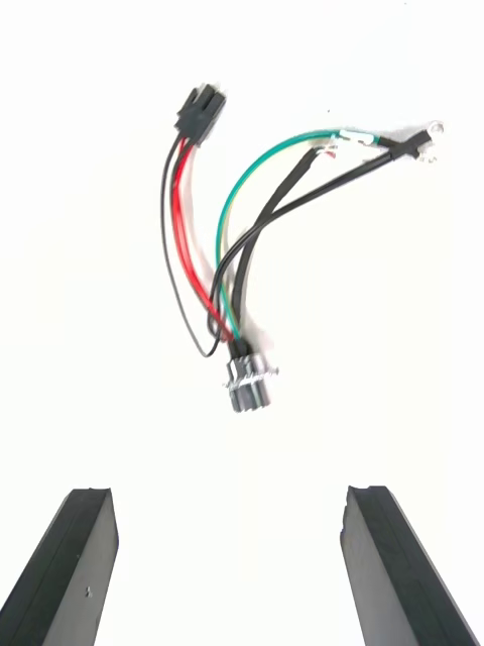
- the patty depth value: Patty not found
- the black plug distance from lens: 7.1 in
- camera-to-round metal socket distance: 8.3 in
